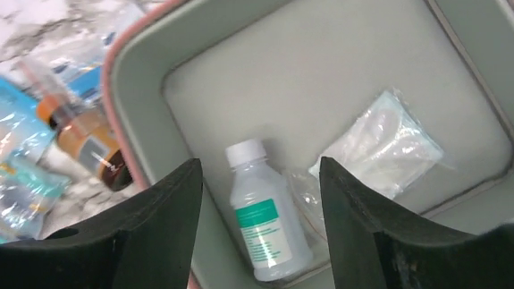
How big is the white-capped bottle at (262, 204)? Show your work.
Physical size ≈ 9.9 cm
Endpoints: (242, 142), (287, 276)
Apparent size = √((287 - 242)² + (276 - 142)²) = 141 px
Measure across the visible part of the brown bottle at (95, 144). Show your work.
Physical size ≈ 10.2 cm
Endpoints: (46, 95), (132, 181)
Apparent size = √((132 - 46)² + (181 - 95)²) = 122 px
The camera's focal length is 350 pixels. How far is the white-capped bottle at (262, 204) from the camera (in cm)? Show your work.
Depth = focal length · physical size / apparent size = 350 · 9.9 / 141 = 24.6 cm
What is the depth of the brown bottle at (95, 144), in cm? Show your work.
Depth = focal length · physical size / apparent size = 350 · 10.2 / 122 = 29.3 cm
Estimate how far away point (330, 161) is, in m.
0.136
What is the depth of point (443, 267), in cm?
4.6
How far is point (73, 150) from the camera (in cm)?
28.2
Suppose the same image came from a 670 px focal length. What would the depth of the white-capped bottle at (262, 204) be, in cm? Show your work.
Depth = focal length · physical size / apparent size = 670 · 9.9 / 141 = 47.0 cm
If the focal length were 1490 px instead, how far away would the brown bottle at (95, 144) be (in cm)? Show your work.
Depth = focal length · physical size / apparent size = 1490 · 10.2 / 122 = 124.6 cm
